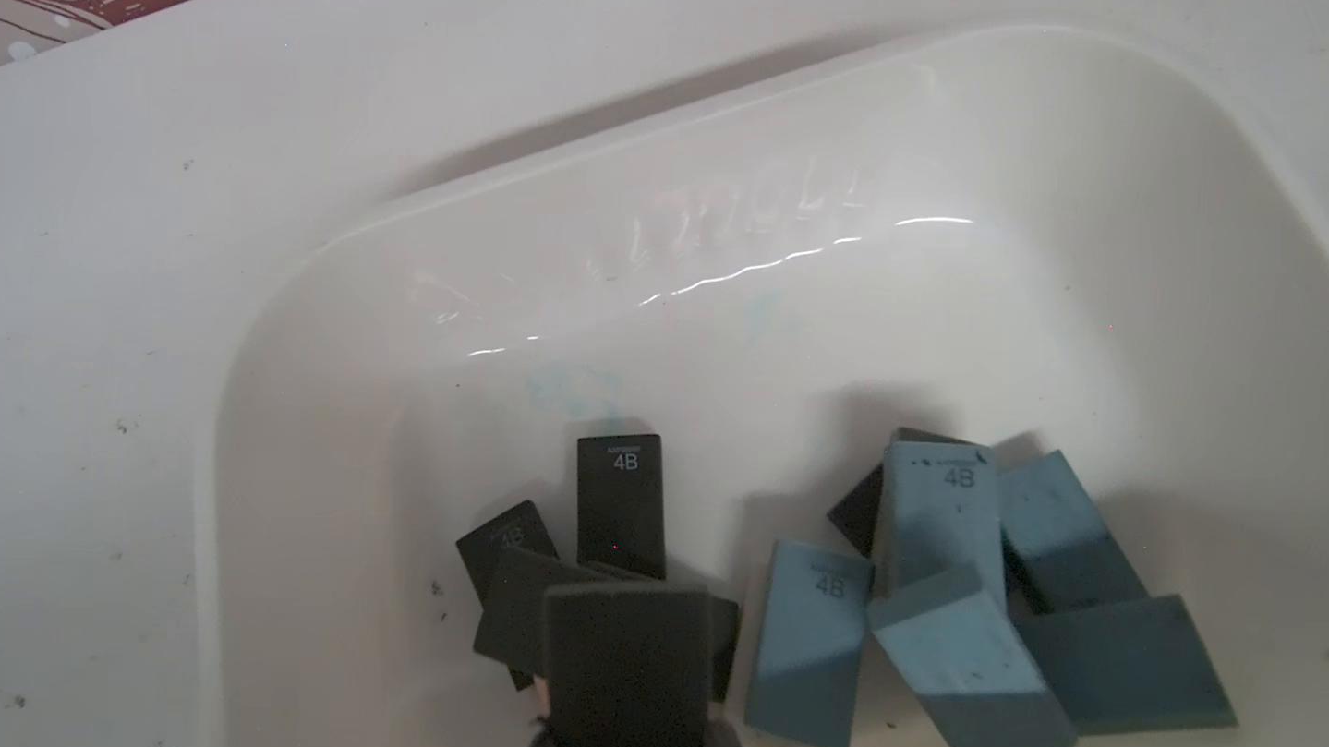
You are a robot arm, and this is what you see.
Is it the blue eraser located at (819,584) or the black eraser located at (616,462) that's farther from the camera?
black eraser
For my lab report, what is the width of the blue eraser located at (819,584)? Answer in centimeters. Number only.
2.4
